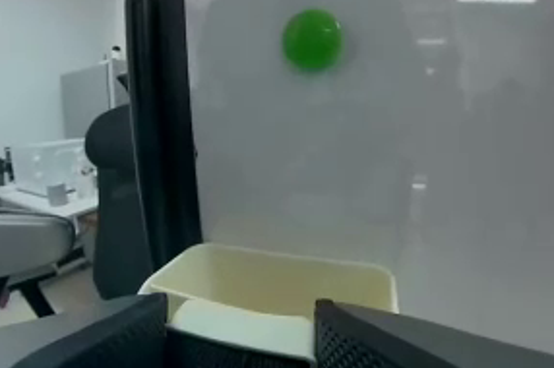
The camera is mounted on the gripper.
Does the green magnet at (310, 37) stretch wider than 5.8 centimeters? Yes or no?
No

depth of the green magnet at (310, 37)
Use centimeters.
About 14.0 centimeters

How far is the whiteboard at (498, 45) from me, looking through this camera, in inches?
About 4.4 inches

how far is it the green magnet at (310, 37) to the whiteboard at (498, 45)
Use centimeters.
About 9.4 centimeters

